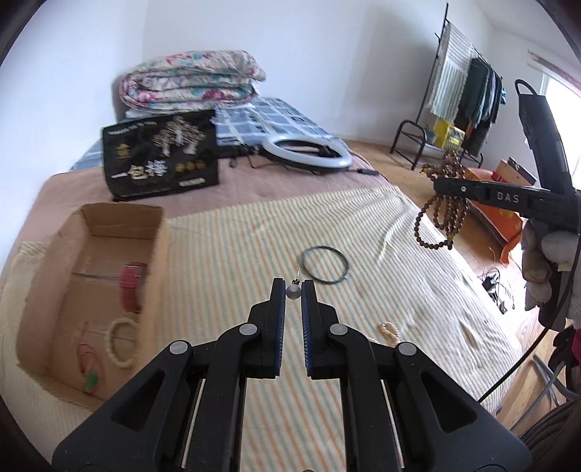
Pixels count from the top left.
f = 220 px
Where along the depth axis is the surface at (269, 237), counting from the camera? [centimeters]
34.1 cm or so.
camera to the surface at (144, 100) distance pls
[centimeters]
Looks like 77.1 cm.
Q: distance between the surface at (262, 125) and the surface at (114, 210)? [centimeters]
approx 72.5 cm
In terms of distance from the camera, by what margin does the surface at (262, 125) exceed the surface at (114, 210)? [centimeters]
That's about 59.2 cm.
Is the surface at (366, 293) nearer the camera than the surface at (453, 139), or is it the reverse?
I'd say the surface at (366, 293).
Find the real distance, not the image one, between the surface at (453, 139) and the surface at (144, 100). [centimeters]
Just about 251.8 cm.
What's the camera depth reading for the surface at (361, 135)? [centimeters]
193.7 cm from the camera.
